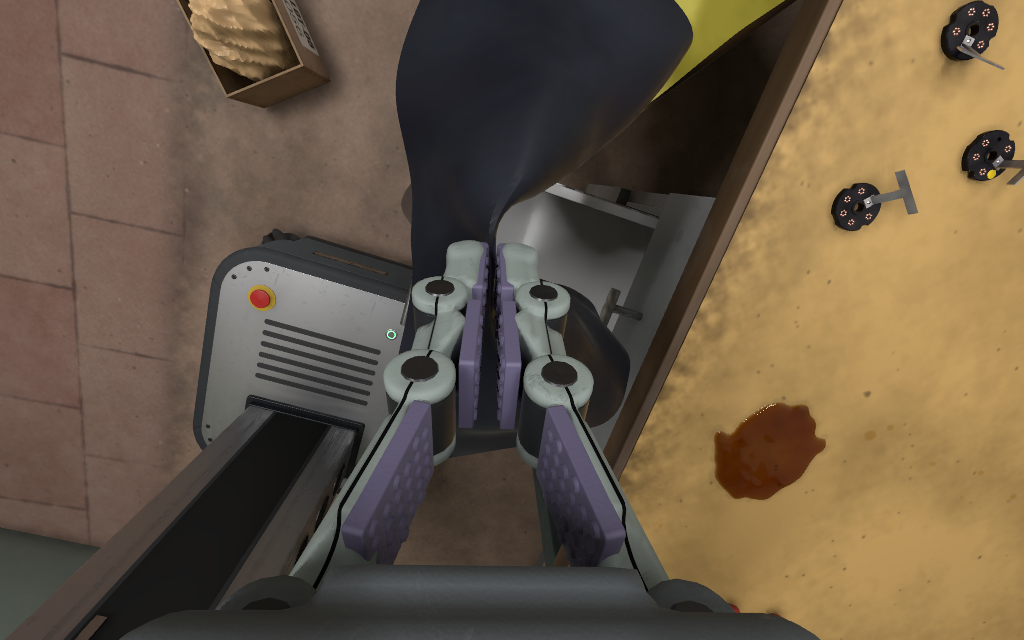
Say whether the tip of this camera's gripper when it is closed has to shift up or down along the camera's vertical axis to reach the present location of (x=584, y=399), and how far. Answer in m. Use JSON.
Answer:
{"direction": "down", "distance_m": 0.023}

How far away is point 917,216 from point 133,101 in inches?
49.28

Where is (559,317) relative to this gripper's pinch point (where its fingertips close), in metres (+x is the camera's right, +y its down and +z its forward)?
(0.019, 0.006, -0.021)

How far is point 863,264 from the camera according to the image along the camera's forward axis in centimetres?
28.3

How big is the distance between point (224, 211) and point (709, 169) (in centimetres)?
106.7

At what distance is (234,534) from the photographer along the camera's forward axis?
0.585 m

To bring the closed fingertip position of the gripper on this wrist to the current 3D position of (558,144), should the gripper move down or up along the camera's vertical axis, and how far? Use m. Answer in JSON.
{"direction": "up", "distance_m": 0.054}

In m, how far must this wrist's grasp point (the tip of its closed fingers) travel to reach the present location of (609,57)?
0.105

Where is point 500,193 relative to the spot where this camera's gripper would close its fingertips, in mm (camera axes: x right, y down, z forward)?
(3, -34, 4)

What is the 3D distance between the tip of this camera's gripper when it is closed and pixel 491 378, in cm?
5.3

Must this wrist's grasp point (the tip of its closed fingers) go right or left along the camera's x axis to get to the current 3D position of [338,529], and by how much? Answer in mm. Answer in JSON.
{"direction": "left", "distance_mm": 20}

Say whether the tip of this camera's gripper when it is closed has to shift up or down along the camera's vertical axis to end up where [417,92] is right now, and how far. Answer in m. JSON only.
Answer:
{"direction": "up", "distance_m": 0.078}

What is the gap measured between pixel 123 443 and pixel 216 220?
0.651m

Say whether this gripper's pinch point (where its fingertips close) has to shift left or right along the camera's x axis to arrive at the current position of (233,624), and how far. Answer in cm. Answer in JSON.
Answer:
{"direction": "left", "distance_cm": 2.1}

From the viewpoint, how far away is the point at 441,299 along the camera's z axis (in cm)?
11.6

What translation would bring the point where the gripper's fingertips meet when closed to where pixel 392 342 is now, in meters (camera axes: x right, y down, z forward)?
(-0.213, 0.048, 0.688)

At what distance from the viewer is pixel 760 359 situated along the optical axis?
30.1 cm

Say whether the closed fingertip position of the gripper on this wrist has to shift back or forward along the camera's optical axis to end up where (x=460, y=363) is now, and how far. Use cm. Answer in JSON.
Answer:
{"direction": "back", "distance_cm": 4.1}

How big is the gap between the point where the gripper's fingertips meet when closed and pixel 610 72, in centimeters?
10.1

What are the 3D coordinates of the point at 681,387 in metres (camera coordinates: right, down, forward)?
(0.115, 0.046, 0.305)
